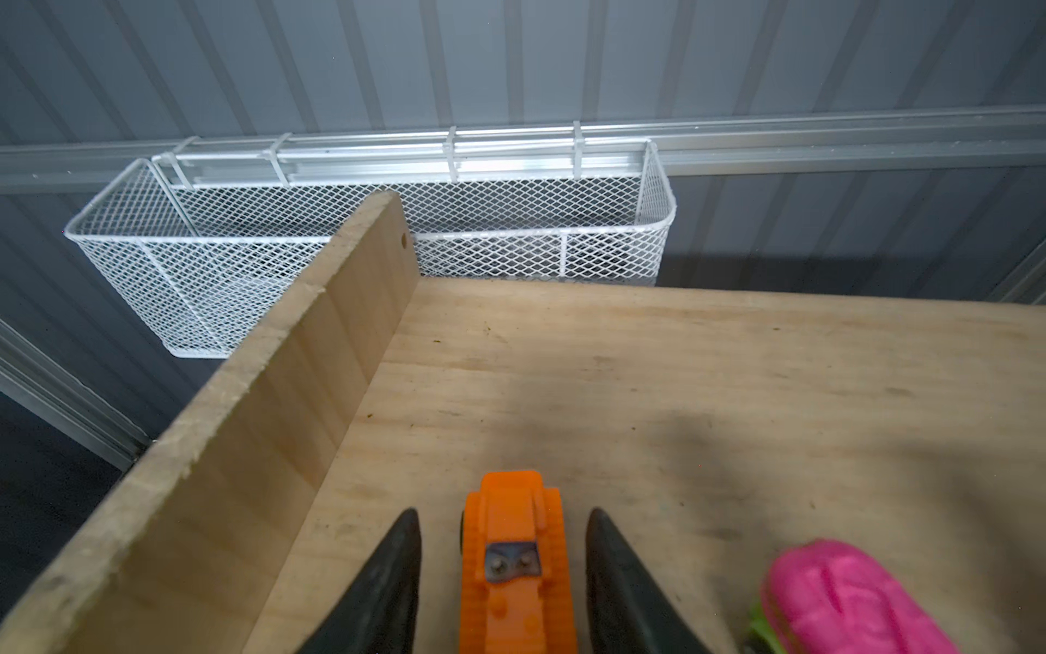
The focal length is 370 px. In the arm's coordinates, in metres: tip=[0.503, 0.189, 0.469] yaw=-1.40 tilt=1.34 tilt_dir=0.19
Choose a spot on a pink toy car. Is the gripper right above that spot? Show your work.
Pink toy car: at (838, 594)
Spot straight below the gripper: (499, 527)
Gap right in the image ≈ 0.070 m
Gap up in the image ≈ -0.017 m
Image right, in the arm's axes = (cos(yaw), sin(yaw)) = (cos(-1.40), sin(-1.40)) = (0.170, -0.985)
Image up, in the arm's axes = (-sin(yaw), cos(yaw)) = (0.985, 0.170)
Move = gap right × image right + gap up × image up = 0.070 × (0.170, -0.985) + (-0.017) × (0.985, 0.170) = (-0.005, -0.072) m
Goal = tip + move = (0.503, 0.189) + (-0.005, -0.072) = (0.498, 0.117) m
Length of the move = √((-0.005)² + (-0.072)²) = 0.072 m
Lined up (within 0.02 m)? 0.072 ≥ 0.02, so no
